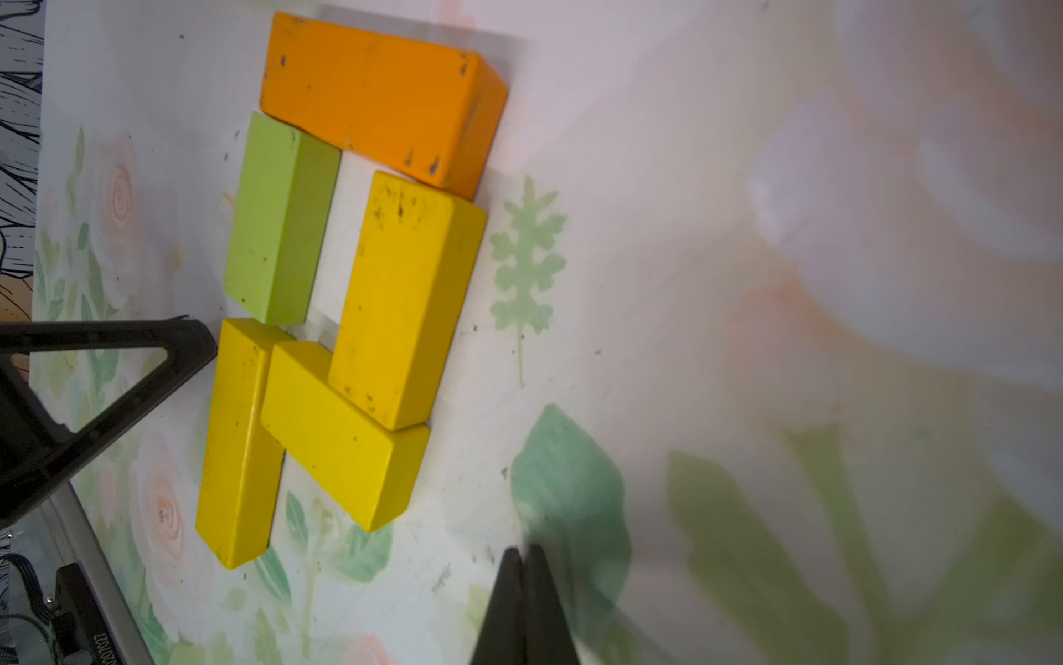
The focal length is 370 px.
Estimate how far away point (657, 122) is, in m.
0.078
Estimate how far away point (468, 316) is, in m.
0.104
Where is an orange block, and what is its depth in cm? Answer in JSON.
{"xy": [400, 100], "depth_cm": 9.3}
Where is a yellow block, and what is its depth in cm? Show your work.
Position in the image: (422, 229)
Endpoints: (368, 414), (433, 188)
Size in the image = sqrt((433 - 368)^2 + (414 - 188)^2) = 235 px
Physical size ≈ 5.9 cm
Distance = focal length * physical size / size in the image = 370 * 5.9 / 235 = 9.3 cm
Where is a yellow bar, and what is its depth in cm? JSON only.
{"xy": [245, 453], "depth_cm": 14.0}
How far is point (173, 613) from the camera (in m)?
0.217
